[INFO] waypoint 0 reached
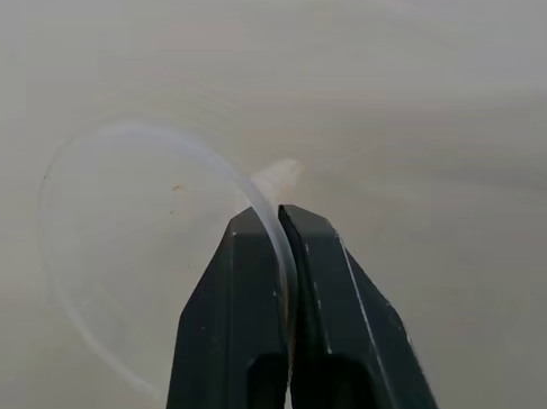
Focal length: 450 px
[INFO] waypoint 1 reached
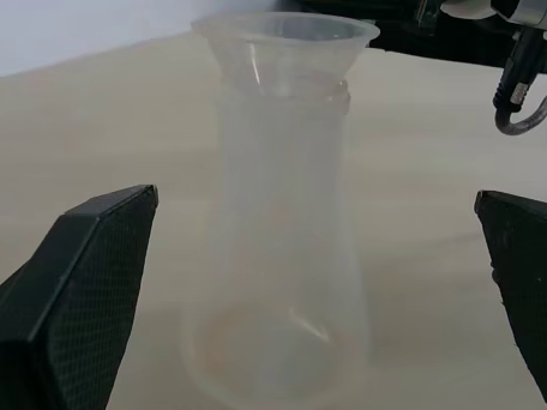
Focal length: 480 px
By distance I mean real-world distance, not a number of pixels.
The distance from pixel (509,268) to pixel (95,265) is 7.2cm.
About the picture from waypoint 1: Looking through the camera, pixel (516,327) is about 8.4cm away.
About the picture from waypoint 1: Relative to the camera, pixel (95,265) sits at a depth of 7.1cm.
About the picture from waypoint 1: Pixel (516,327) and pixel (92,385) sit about 7.1cm from each other.
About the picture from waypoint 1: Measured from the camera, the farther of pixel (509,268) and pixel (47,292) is pixel (509,268).
